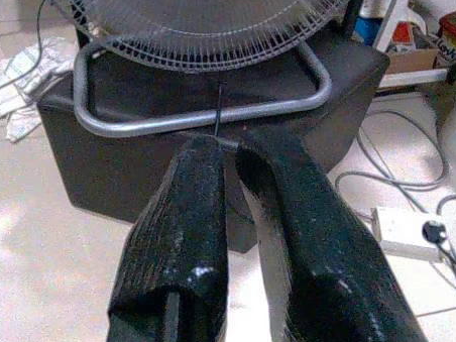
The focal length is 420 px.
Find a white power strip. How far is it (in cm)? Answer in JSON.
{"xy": [396, 226], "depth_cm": 84.3}
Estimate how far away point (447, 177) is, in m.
0.989
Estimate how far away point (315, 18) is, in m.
0.574
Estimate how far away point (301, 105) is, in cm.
63.6
